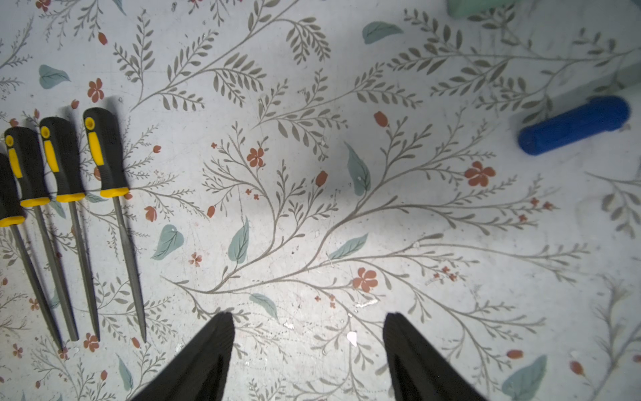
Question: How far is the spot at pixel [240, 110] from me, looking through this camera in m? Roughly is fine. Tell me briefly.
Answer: I'd say 0.16 metres.

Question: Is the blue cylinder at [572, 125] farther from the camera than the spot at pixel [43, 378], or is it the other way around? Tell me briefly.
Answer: It's the spot at pixel [43, 378].

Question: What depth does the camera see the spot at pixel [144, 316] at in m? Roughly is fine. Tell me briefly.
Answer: I'd estimate 0.19 metres.

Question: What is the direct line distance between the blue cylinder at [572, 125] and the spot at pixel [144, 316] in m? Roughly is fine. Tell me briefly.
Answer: Around 0.31 metres.

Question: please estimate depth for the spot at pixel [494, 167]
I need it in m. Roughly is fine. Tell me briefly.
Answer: It's roughly 0.13 metres from the lens.

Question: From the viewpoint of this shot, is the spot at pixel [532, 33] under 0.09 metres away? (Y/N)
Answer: N

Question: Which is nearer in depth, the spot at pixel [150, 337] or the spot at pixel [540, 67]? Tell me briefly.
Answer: Should be the spot at pixel [540, 67].

